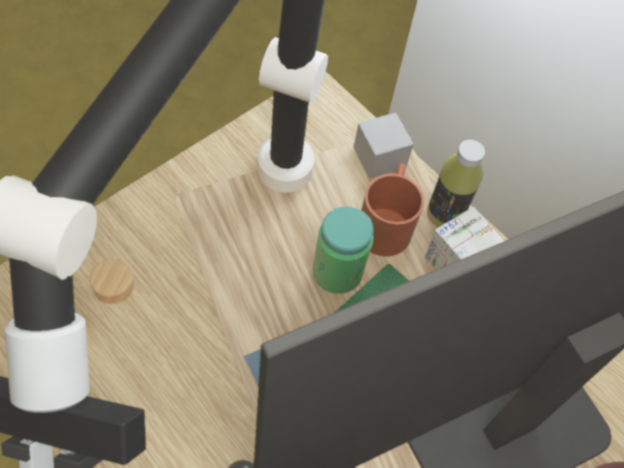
Question: How far does the jar seen at (343, 250) lie from the point of view of this shot, in centimeters? No need to be exact. Number only.
Answer: 89

Question: How far does the bottle seen at (457, 184) lie from the point of view of this shot, in centimeters? No need to be exact. Number only.
Answer: 96

Question: How far does the block seen at (383, 145) lie from the point of view of this shot, in centimeters? No need to be exact. Number only.
Answer: 103

Question: How far does the cylinder seen at (111, 281) lie from the point of view of this shot, in centimeters? No need to be exact. Number only.
Answer: 95

Question: How far does the surface at (391, 202) lie from the point of view of this shot, in centimeters? No need to be exact. Number only.
Answer: 103

Question: How far does the surface at (57, 227) lie from the point of view of this shot, in centimeters? No need to be exact. Number only.
Answer: 53

Question: Could you estimate how far the surface at (75, 448) is from the camera, in centimeters? No need to be exact. Number only.
Answer: 58

Question: Let me know the depth of the surface at (482, 197). In centimeters, please. No need to be exact. Number only.
Answer: 142

